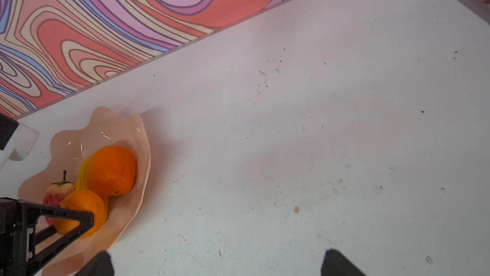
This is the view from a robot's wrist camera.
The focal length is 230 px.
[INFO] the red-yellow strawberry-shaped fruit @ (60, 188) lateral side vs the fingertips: left
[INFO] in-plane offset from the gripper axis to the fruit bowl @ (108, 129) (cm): left: 18.8, then down: 10.1
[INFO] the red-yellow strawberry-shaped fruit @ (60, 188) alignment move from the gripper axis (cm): left: 24.1, then down: 15.5
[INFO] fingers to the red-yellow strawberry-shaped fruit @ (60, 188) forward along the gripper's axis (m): 0.232
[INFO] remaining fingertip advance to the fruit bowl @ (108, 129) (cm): 31.9
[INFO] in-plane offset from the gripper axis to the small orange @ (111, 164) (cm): left: 14.8, then down: 10.7
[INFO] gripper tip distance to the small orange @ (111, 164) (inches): 11.4
